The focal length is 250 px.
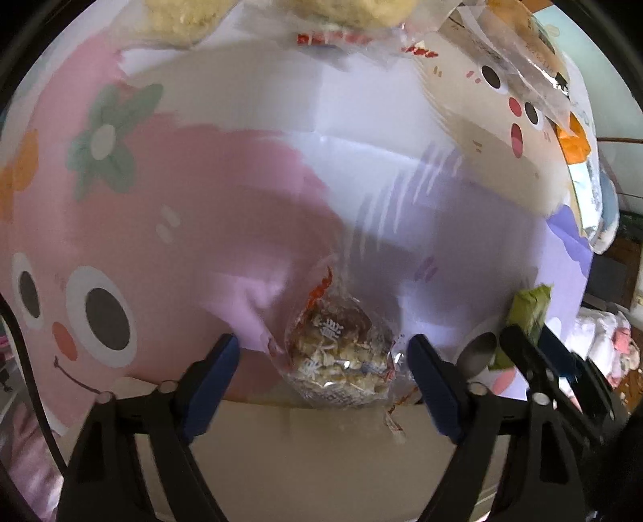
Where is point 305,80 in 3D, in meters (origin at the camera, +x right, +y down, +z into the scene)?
(-0.007, -0.091, 0.090)

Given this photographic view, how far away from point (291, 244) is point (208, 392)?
0.238 feet

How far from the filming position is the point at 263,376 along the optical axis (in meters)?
0.13

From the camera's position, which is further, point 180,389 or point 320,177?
point 320,177

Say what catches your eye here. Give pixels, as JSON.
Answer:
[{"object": "clear rice-cracker bag", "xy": [340, 357]}]

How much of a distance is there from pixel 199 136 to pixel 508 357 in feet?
0.66

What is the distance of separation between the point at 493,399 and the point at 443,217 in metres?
0.09

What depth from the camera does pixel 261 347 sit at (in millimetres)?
123

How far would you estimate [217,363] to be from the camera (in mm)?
92

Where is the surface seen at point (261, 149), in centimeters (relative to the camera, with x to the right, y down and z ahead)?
(-2.6, -5.5, 9.8)

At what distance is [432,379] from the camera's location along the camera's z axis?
3.34 inches

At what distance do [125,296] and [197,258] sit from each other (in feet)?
0.18

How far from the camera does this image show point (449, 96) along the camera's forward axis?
0.10 meters

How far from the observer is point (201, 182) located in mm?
98

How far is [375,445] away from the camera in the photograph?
10.0 cm

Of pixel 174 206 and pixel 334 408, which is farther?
pixel 334 408

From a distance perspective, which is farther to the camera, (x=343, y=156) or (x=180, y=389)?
(x=343, y=156)

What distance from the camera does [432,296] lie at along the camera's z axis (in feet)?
0.42
